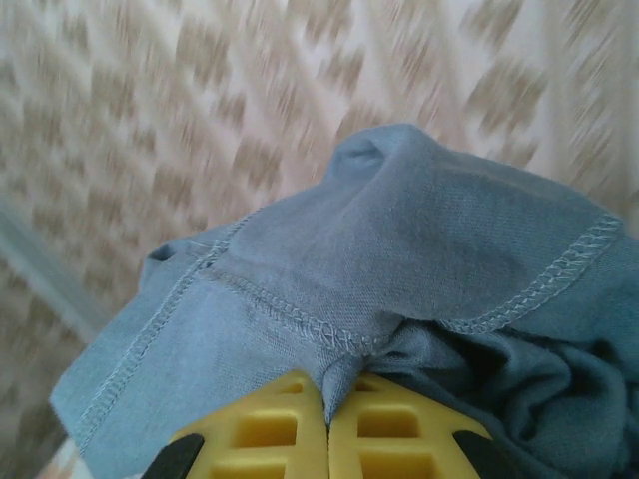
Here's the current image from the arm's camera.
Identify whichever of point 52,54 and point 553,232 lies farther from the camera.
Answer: It would be point 52,54.
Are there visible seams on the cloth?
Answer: Yes, stitched seams are visible on the cloth.
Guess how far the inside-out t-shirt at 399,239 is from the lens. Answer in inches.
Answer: 3.4 in, roughly.
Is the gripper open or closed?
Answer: Closed, pinching the fabric
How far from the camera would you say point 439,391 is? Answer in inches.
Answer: 3.3 in.
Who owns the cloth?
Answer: I can't tell from the photo who owns it.
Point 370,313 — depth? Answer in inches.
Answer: The depth is 3.1 in.
